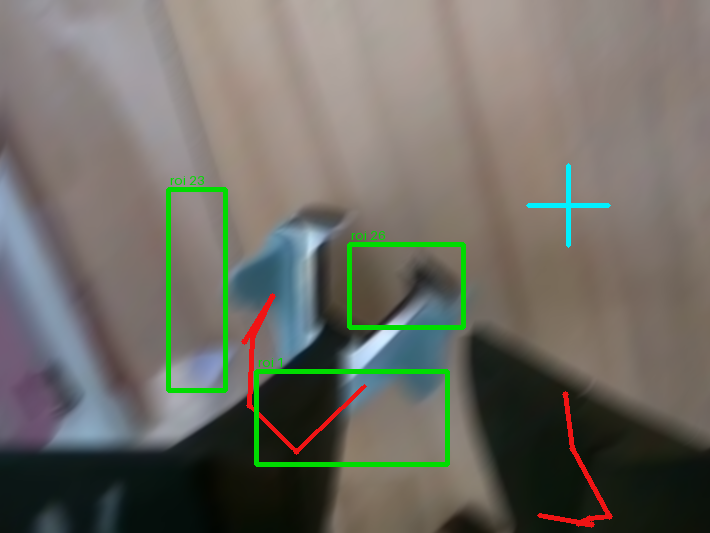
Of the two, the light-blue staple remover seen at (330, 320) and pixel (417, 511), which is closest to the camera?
Of the light-blue staple remover seen at (330, 320) and pixel (417, 511), the one in front from the camera's view is the light-blue staple remover seen at (330, 320).
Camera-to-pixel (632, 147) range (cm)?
Seen from the camera, pixel (632, 147) lies at a depth of 11 centimetres.
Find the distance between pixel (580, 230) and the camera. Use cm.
The distance from the camera to pixel (580, 230) is 11 centimetres.
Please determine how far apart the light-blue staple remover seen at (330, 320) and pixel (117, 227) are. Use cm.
The 3D distance between the light-blue staple remover seen at (330, 320) and pixel (117, 227) comes to 7 centimetres.
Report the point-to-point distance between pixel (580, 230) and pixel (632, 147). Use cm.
The vector from pixel (580, 230) to pixel (632, 147) has a length of 2 centimetres.
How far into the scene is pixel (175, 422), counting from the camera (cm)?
The distance between the lens and pixel (175, 422) is 15 centimetres.
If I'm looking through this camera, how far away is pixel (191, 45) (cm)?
Seen from the camera, pixel (191, 45) lies at a depth of 13 centimetres.
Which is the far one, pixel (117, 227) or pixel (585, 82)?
Measured from the camera, the farther of pixel (117, 227) and pixel (585, 82) is pixel (117, 227).
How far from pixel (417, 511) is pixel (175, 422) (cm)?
Taking depth into account, pixel (175, 422) and pixel (417, 511) are 8 centimetres apart.
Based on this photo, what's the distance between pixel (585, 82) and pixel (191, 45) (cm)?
As the crow flies, pixel (585, 82) to pixel (191, 45) is 10 centimetres.
